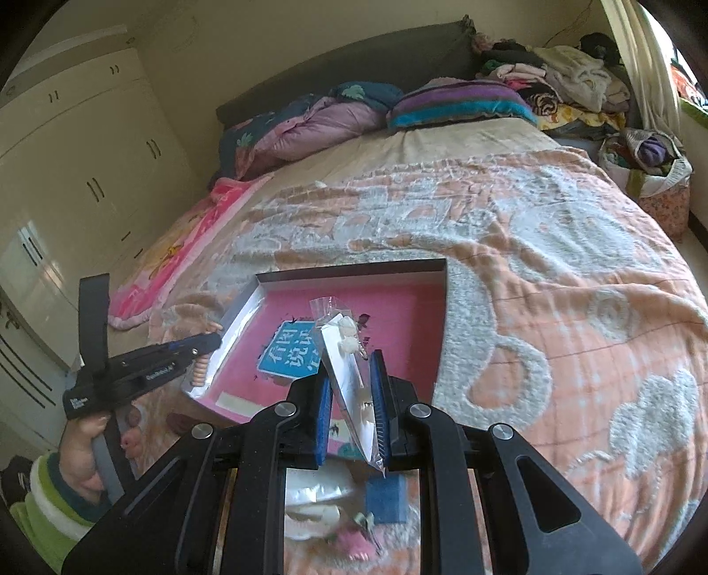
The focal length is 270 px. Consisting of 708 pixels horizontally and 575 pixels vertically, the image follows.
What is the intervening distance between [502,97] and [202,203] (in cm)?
165.6

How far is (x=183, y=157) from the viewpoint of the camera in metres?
2.237

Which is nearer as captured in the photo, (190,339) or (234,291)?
(190,339)

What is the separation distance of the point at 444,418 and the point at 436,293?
0.248 metres

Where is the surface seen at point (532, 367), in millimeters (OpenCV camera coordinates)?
(162, 69, 198)

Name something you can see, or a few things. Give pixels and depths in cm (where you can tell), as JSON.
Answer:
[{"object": "clear plastic packet", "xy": [349, 376]}, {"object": "wardrobe", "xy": [66, 176]}, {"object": "blue block", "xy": [387, 497], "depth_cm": 15.9}]

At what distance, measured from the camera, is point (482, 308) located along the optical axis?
271 mm

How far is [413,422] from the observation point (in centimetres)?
7.2

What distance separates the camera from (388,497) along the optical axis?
159mm

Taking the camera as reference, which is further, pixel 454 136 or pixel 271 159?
pixel 271 159

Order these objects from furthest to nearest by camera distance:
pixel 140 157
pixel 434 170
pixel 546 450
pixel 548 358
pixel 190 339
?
1. pixel 140 157
2. pixel 434 170
3. pixel 190 339
4. pixel 548 358
5. pixel 546 450

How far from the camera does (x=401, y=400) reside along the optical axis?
0.085 meters

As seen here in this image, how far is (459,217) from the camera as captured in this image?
16.23 inches

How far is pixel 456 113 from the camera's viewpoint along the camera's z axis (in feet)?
2.785

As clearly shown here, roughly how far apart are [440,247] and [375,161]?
1.742 ft

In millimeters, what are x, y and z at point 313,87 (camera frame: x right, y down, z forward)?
(-287, -1497, 1579)

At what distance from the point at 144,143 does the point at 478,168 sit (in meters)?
2.846

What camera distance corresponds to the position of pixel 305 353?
1.019ft
